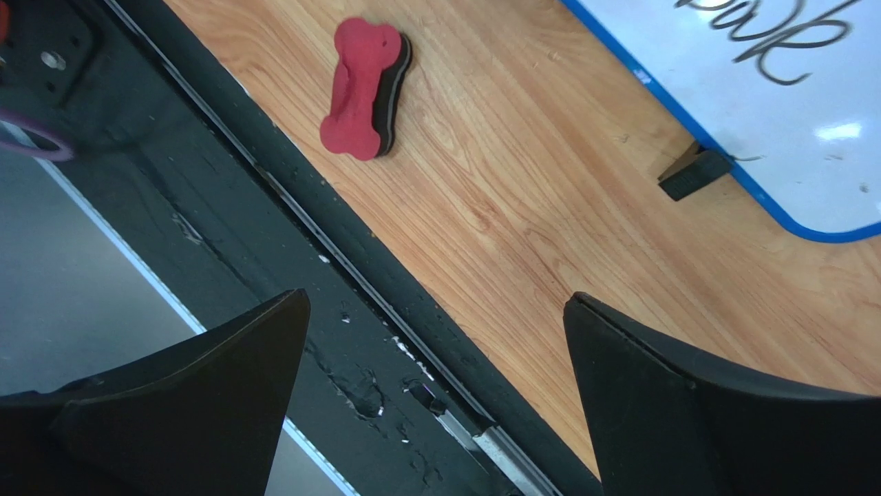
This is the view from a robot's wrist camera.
remaining end effector advance to the red eraser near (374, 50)? Say it as you would aloud. fifteen centimetres
Is the red eraser on the gripper's right or left side? left
